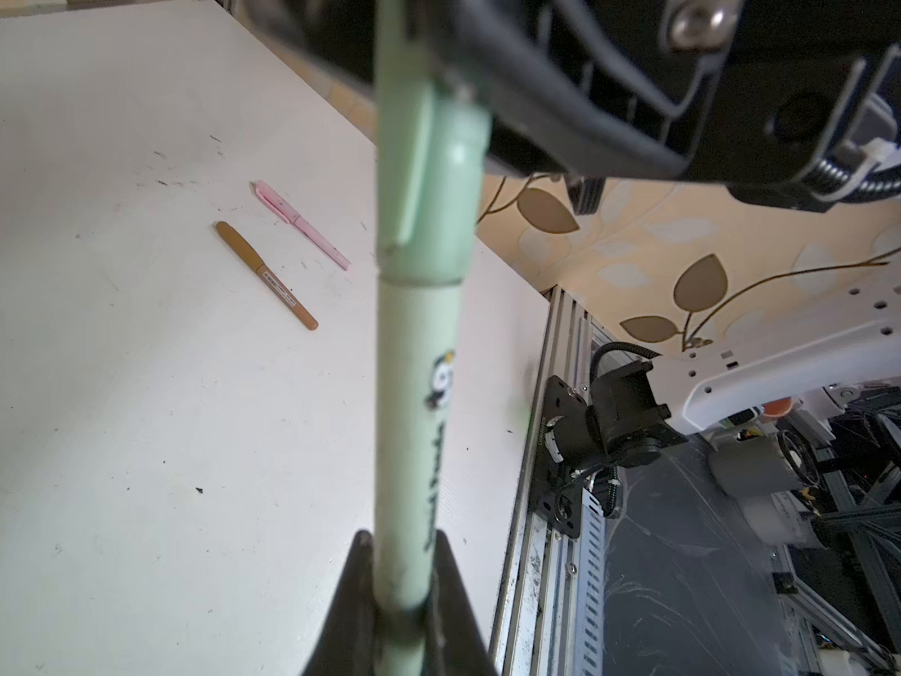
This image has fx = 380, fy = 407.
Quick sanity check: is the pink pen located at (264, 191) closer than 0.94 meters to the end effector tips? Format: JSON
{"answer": true}
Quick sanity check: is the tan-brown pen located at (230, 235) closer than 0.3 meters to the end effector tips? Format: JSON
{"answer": false}
